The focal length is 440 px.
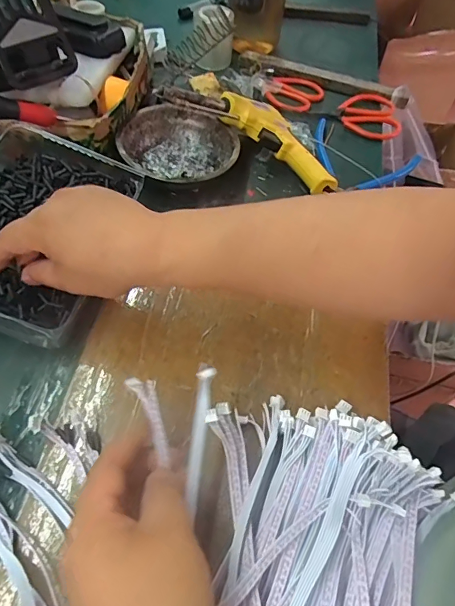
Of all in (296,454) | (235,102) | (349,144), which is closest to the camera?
(296,454)

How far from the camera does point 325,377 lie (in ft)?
1.220

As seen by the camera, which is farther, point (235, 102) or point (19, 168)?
point (235, 102)

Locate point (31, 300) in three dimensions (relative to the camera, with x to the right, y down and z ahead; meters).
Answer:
(-0.164, -0.002, 0.366)

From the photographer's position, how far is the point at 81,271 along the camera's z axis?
0.298 meters

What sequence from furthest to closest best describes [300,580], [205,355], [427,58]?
[427,58]
[205,355]
[300,580]

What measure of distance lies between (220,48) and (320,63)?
5.65 inches

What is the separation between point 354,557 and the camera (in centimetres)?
27.1

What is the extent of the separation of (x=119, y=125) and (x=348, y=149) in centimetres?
28.0

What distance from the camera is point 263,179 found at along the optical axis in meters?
0.499

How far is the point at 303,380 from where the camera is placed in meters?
0.369

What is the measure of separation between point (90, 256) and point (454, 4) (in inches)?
74.30

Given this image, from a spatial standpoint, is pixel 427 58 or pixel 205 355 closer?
pixel 205 355

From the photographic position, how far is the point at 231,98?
1.538 ft

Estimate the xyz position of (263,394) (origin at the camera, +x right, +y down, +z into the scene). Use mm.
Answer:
(29, 76, 361)

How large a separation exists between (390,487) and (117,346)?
238mm

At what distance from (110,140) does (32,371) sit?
25.0cm

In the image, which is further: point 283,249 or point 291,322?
point 291,322

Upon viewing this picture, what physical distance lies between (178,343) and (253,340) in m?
0.066

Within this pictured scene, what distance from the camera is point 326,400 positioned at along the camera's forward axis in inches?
14.18

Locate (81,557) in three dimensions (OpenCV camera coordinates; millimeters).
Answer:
(-70, 121, 207)

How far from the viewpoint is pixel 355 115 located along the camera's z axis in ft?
1.832

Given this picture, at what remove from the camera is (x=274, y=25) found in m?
0.680
